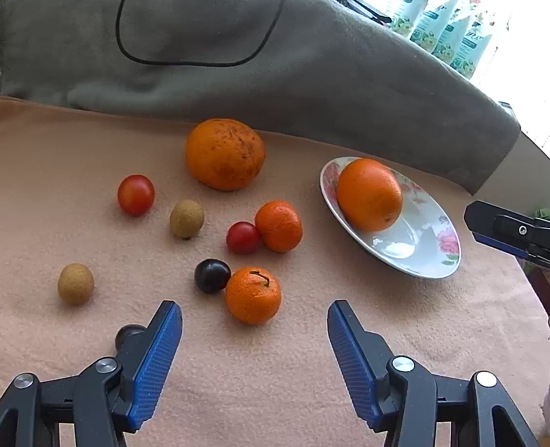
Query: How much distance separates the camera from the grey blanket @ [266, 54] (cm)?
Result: It's about 28.1 centimeters away.
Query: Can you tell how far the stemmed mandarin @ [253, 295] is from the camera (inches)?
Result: Roughly 6.9 inches.
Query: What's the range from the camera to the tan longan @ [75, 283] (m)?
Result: About 0.146 meters from the camera.
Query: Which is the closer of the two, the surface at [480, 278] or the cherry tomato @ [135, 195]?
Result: The cherry tomato @ [135, 195] is nearer the lens.
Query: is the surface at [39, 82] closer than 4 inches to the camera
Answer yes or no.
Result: No
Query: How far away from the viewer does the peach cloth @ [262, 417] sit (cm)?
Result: It's roughly 14.3 centimeters from the lens.
